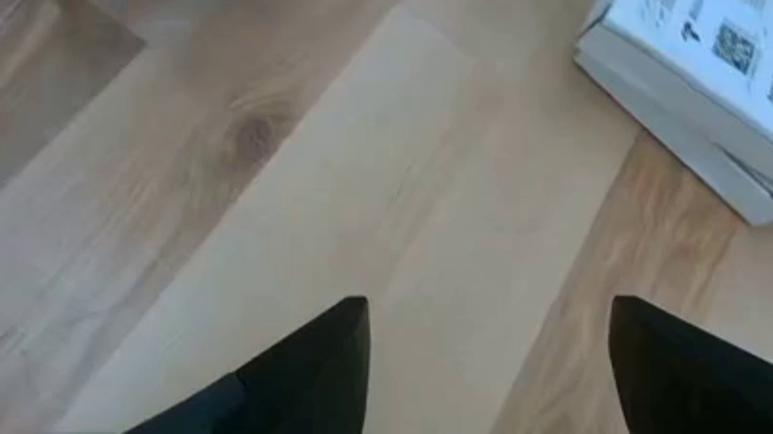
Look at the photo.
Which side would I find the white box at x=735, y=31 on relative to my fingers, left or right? right
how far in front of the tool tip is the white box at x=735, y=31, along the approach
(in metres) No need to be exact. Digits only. 0.10
